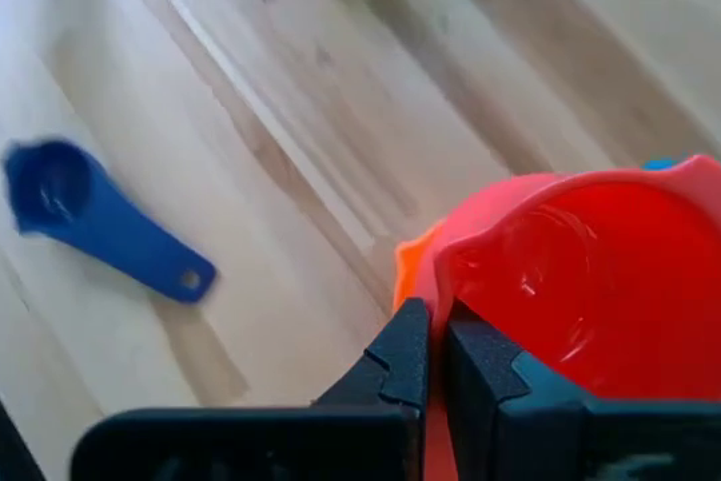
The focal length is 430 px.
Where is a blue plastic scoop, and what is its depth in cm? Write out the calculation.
Location: (70, 205)
Endpoints: (6, 170), (200, 255)
Size in pixels = √((200 − 6)² + (255 − 170)²) = 212 px
Real size ≈ 12.1 cm
Depth = focal length × real size ÷ size in pixels = 430 × 12.1 ÷ 212 = 24.5 cm
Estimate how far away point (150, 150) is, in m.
0.257
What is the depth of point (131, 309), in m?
0.250
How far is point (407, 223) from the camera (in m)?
0.233
